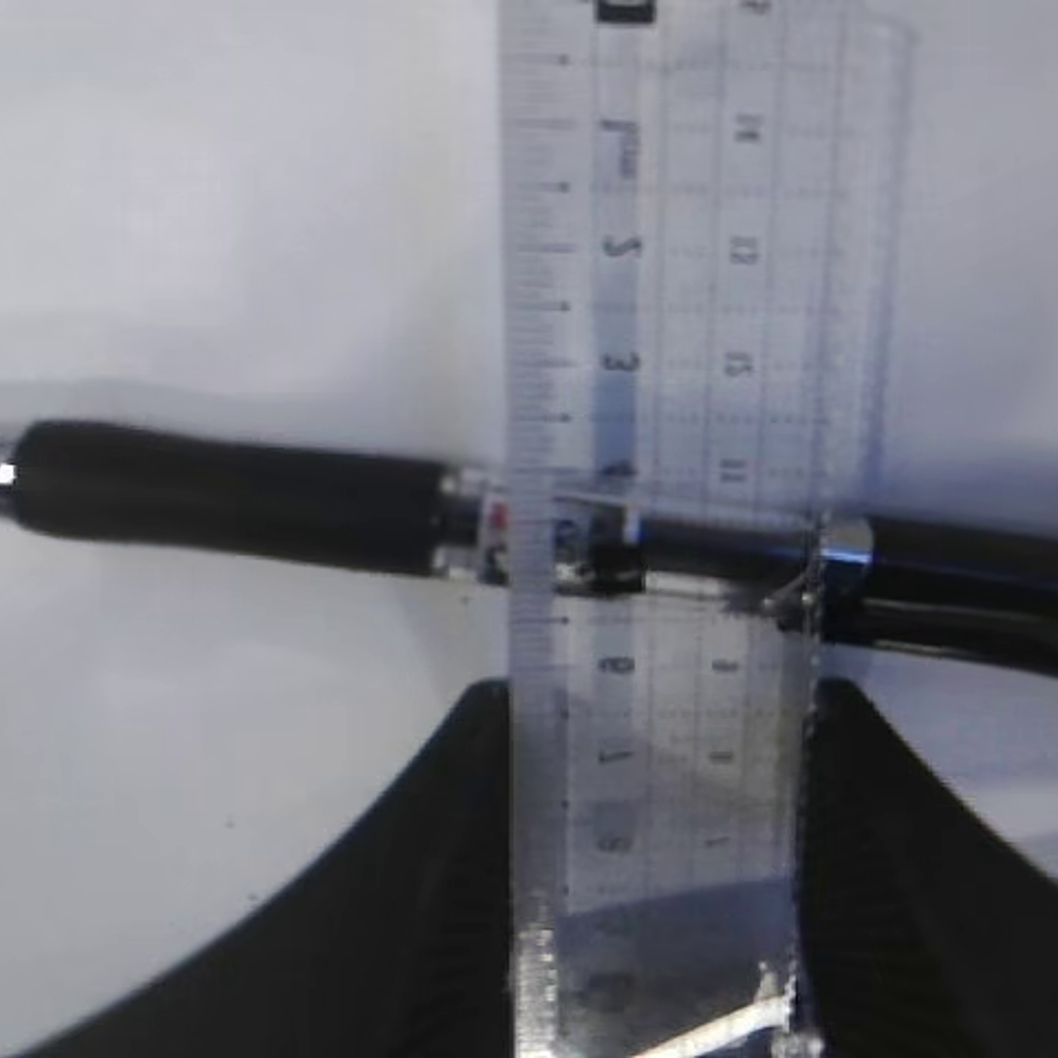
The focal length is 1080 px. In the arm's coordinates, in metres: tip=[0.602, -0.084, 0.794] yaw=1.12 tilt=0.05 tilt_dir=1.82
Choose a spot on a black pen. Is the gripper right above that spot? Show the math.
Black pen: pixel (239, 497)
Where the gripper would land: (653, 714)
Gap right in the image ≈ -0.040 m
Gap up in the image ≈ 0.030 m
Image right, in the arm's axes = (cos(yaw), sin(yaw)) = (cos(1.12), sin(1.12)) = (0.436, 0.900)
Image up, in the arm's axes = (-sin(yaw), cos(yaw)) = (-0.900, 0.436)
Move = gap right * image right + gap up * image up = -0.040 * (0.436, 0.900) + 0.030 * (-0.900, 0.436) = (-0.044, -0.023) m
Goal = tip + move = (0.602, -0.084) + (-0.044, -0.023) = (0.558, -0.107) m
Length of the move = sqrt((-0.044)^2 + (-0.023)^2) = 0.050 m
Lined up (within 0.02 m)? 0.050 >= 0.02, so no
